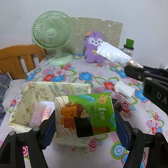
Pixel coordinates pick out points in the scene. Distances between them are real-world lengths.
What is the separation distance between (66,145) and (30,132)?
0.627ft

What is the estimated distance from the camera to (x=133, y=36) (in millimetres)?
542

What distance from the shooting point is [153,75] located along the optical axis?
3.10 inches

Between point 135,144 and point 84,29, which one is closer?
point 135,144

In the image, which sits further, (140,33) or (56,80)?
(140,33)

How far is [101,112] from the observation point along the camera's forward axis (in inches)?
3.93

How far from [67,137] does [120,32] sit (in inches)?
27.19

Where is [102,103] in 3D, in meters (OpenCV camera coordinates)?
(0.023, 0.024, 0.105)

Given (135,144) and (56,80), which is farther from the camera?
(56,80)

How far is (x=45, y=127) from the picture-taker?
0.248 feet

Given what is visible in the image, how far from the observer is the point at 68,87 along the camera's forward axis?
0.262 m

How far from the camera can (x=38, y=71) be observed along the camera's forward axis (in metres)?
0.471

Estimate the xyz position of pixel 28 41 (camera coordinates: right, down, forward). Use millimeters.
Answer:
(-457, -354, 575)

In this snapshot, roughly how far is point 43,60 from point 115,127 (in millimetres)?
624

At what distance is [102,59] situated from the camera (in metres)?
0.548

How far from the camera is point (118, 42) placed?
1.942 feet

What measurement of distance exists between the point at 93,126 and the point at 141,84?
45.7 cm

